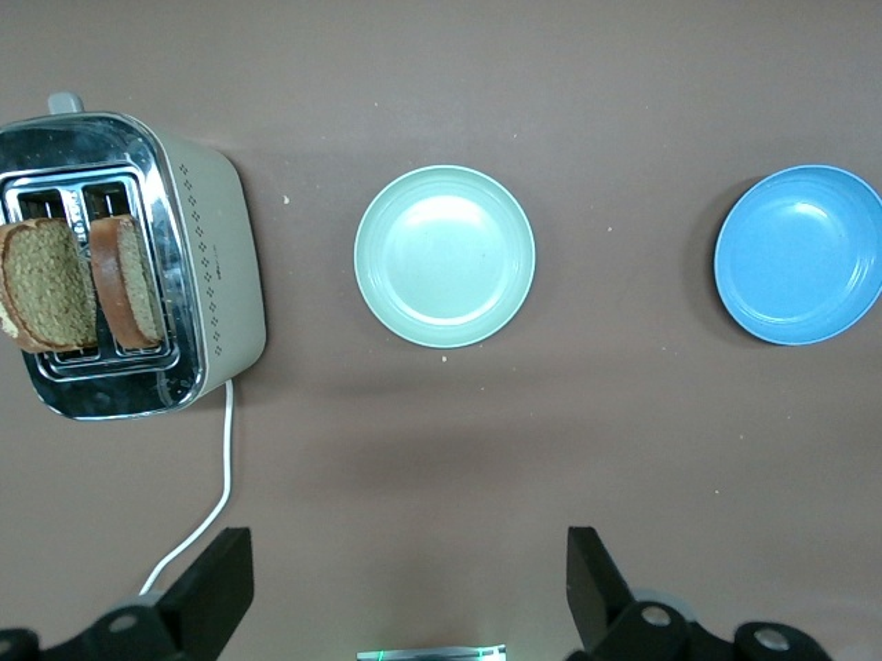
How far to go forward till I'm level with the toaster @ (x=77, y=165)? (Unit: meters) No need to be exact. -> 0.27
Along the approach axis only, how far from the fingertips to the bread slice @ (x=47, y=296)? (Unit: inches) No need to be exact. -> 10
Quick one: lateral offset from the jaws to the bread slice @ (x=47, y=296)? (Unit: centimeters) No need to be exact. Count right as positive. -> -30
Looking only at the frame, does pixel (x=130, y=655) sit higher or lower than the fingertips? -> lower
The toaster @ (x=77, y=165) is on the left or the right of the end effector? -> left
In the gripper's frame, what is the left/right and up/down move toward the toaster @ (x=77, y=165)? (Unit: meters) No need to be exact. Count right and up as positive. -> -0.28, 0.17
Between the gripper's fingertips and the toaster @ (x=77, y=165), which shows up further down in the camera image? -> the gripper's fingertips
